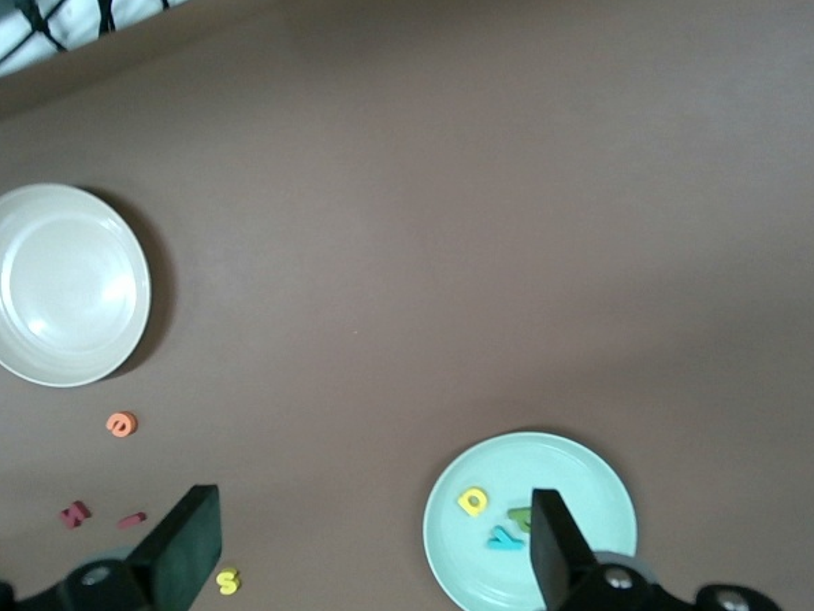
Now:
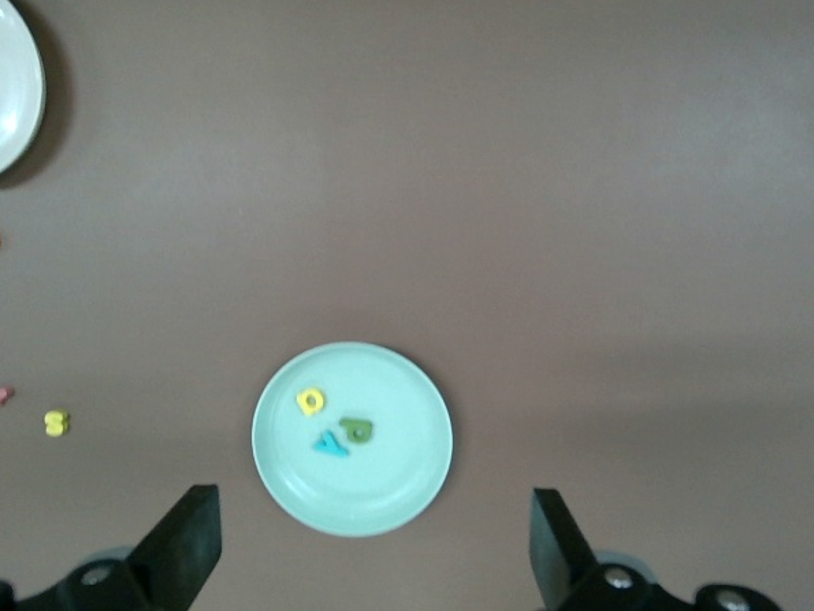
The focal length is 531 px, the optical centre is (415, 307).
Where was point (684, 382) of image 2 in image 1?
out of view
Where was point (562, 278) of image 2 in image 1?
[698, 312]
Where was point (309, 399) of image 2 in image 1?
[471, 499]
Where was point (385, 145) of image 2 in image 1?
[481, 231]
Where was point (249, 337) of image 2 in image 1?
[395, 452]
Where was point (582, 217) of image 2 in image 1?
[701, 245]
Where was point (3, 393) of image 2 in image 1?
hidden
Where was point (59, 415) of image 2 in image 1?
[229, 573]
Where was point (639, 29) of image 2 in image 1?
[708, 44]
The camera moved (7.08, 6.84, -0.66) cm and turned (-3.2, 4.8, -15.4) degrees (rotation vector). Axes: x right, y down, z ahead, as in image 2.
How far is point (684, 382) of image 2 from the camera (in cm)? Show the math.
In image 1: out of view, so can't triangulate
Depth ≈ 52.1 cm
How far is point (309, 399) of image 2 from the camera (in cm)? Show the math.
In image 1: (471, 499)
Lens distortion: small
Corrected for the turn = (471, 499) rotated by (3.2, -4.8, 15.4) degrees = (378, 468)
Disparity in x = 378 - 309 = 69 px
Pixels from centre = 378 - 415 = -37 px
Depth = (focal length * move right - pixels from centre * move ahead) / disparity = (531 * 7.08 - (-37) * (-0.66)) / 69 = (3759.48 - 24.42) / 69 = 3735.06 / 69 = 54.1 cm
